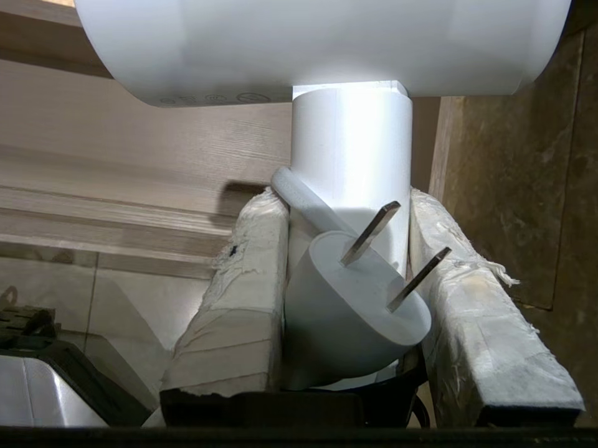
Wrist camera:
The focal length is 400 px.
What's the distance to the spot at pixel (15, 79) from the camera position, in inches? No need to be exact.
19 inches.
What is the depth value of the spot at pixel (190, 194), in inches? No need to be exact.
I'd say 20 inches.
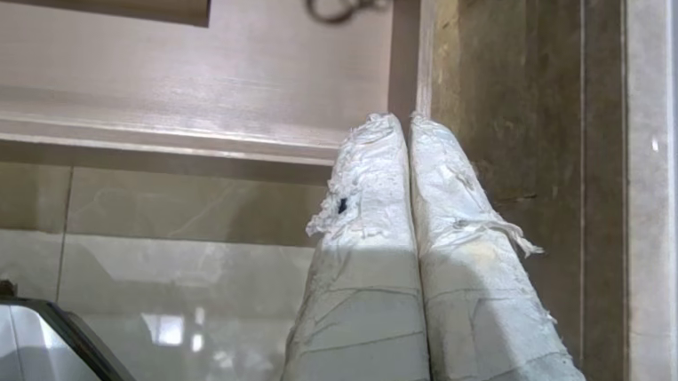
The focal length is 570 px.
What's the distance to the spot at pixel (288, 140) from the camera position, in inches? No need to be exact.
29 inches.
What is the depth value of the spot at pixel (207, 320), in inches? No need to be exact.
I'd say 37 inches.
